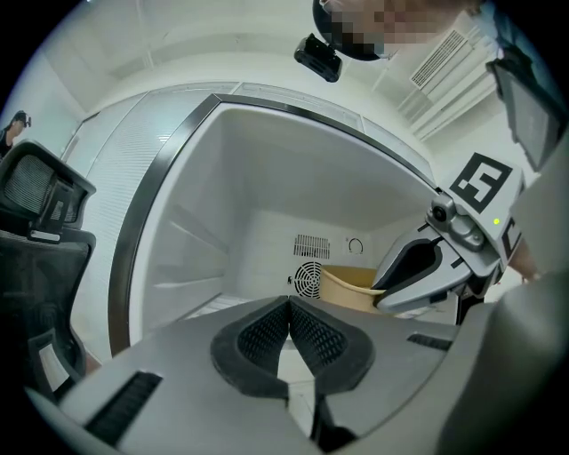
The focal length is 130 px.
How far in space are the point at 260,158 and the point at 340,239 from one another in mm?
269

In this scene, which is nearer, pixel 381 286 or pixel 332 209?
pixel 381 286

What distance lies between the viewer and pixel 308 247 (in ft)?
0.99

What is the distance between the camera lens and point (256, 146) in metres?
0.13

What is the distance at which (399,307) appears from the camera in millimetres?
103

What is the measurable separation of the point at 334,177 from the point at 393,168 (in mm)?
82

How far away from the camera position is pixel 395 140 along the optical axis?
3.132 ft

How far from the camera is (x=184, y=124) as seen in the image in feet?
0.26

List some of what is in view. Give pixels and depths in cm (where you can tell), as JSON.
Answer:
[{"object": "round vent", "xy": [308, 279], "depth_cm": 27.7}, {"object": "tan container", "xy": [351, 287]}]

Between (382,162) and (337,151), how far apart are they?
0.06 m

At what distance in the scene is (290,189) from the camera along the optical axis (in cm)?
21.6

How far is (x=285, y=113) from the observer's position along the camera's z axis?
11.0cm

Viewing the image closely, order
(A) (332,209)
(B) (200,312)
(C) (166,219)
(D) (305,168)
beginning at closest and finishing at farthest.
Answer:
(C) (166,219)
(B) (200,312)
(D) (305,168)
(A) (332,209)

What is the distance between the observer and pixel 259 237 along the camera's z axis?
283 mm

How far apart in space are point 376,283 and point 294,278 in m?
0.17

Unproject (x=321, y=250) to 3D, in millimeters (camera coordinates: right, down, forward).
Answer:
(81, 49, 308)

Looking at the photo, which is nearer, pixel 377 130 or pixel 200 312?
pixel 200 312

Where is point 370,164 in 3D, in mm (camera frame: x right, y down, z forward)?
(107, -83, 147)
